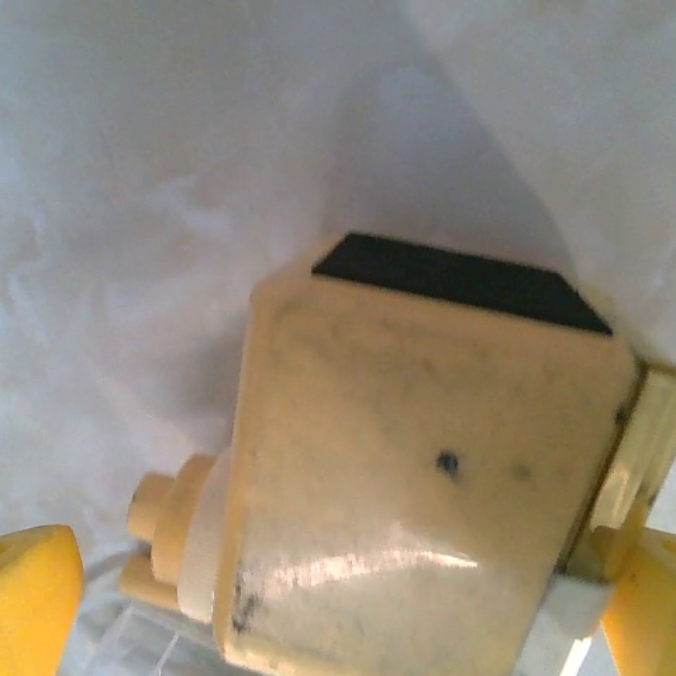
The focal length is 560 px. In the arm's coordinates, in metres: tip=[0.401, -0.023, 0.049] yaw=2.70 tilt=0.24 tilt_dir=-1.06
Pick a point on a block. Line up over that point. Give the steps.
Block: pixel (431, 493)
Spot straight below the gripper: (336, 553)
Offset right in the picture ≈ 0.015 m
Offset up in the picture ≈ 0.022 m
Picture right, in the arm's axes = (cos(yaw), sin(yaw)) = (cos(2.70), sin(2.70)) = (-0.904, 0.427)
Picture up, in the arm's axes = (-sin(yaw), cos(yaw)) = (-0.427, -0.904)
Move = offset right × picture right + offset up × picture up = 0.015 × (-0.904, 0.427) + 0.022 × (-0.427, -0.904) = (-0.023, -0.013) m
Target = tip + move = (0.401, -0.023) + (-0.023, -0.013) = (0.378, -0.036) m
Length of the move = √((-0.023)² + (-0.013)²) = 0.026 m
Lined up to begin with (within 0.02 m)? 0.026 ≥ 0.02, so no
